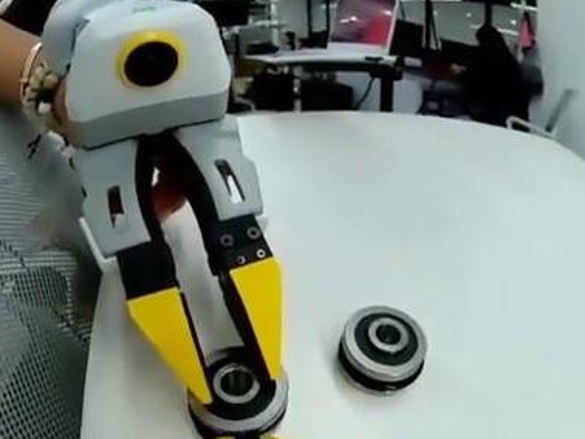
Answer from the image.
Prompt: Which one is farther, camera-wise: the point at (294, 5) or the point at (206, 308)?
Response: the point at (294, 5)

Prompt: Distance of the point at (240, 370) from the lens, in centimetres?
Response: 12.3cm

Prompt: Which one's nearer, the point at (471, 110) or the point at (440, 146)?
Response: the point at (440, 146)

